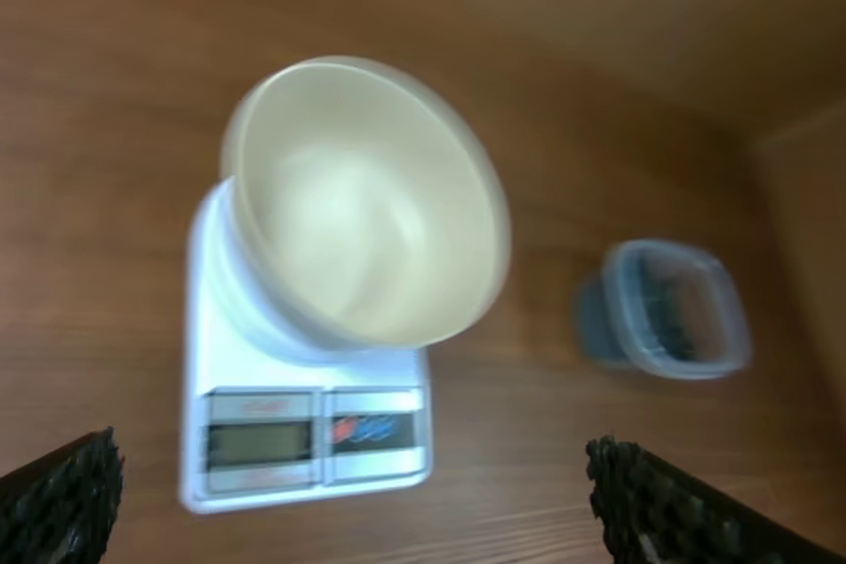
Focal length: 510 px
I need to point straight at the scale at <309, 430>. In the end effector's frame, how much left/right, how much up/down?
left by 3.4 cm, down by 13.5 cm

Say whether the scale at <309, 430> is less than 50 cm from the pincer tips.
yes

